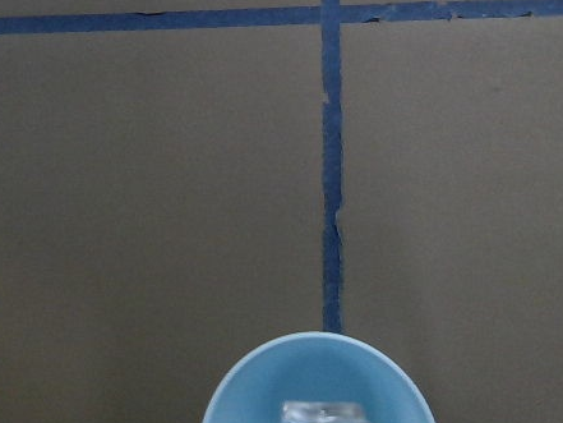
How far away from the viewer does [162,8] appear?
11.98 inches

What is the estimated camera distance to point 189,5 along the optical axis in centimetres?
30.3

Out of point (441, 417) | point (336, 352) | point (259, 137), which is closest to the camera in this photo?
point (336, 352)

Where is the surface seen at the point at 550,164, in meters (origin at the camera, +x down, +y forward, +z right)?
(-0.022, 0.281, 0.127)

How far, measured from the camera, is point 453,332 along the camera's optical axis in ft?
0.901

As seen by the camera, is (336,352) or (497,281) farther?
(497,281)

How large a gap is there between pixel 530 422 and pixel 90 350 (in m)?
0.203

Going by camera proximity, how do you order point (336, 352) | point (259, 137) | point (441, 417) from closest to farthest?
point (336, 352) → point (441, 417) → point (259, 137)

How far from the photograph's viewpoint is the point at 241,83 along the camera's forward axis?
29.6cm

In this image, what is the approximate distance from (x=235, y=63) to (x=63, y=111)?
0.305ft

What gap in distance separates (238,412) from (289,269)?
8.5 cm

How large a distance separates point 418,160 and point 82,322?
0.180 m

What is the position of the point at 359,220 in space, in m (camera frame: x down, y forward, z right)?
(0.004, 0.284, 0.037)

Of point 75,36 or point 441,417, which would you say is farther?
point 75,36

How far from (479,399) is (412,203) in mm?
91

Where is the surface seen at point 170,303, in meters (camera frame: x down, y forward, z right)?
(0.044, 0.285, -0.053)

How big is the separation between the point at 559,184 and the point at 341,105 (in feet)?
0.358

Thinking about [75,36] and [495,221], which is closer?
[495,221]

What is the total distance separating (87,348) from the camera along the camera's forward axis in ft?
0.937

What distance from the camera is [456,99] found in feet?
0.943

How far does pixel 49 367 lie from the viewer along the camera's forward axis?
28.6cm

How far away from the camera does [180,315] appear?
0.933 ft

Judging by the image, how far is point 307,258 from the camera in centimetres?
28.3
